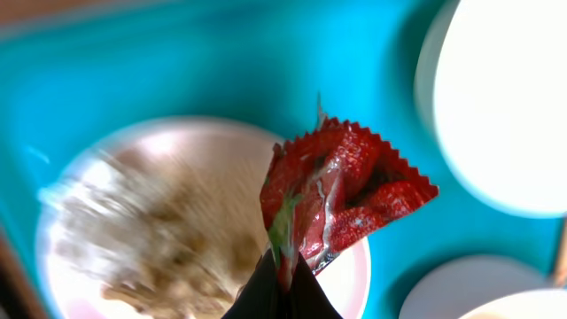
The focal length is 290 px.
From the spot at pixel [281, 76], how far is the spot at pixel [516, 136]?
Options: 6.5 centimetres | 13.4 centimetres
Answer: 13.4 centimetres
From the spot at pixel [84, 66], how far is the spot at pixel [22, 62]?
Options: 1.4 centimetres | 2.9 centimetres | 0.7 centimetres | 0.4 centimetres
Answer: 2.9 centimetres
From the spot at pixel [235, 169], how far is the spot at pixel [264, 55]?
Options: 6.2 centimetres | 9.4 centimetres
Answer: 6.2 centimetres
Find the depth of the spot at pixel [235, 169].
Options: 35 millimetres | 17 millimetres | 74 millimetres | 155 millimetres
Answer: 155 millimetres
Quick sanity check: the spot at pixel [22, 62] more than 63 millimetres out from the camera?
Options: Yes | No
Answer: Yes
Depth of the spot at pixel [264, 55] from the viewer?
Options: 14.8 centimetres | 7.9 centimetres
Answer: 14.8 centimetres
